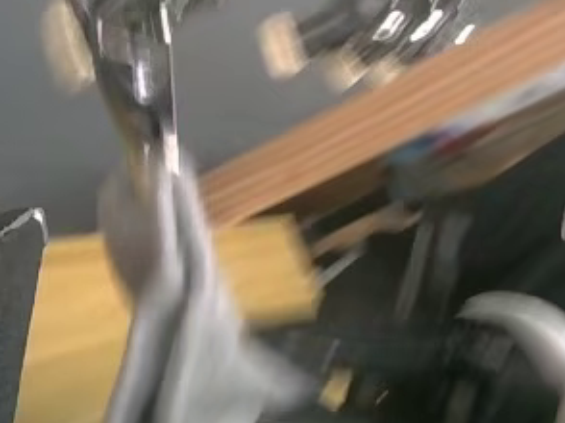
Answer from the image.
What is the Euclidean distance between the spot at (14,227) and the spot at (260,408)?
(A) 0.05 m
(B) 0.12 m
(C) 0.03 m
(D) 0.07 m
B
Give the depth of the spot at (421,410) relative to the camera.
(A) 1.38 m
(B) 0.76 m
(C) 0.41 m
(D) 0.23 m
D
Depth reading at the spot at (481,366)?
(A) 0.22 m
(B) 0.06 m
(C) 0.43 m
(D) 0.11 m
A
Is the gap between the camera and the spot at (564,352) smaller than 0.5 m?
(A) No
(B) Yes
B
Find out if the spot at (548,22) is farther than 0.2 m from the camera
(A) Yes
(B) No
A
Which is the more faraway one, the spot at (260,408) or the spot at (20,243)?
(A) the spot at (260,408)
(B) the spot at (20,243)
A
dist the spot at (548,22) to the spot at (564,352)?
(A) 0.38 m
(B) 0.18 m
A
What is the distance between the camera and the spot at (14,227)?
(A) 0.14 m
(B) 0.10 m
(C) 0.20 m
B
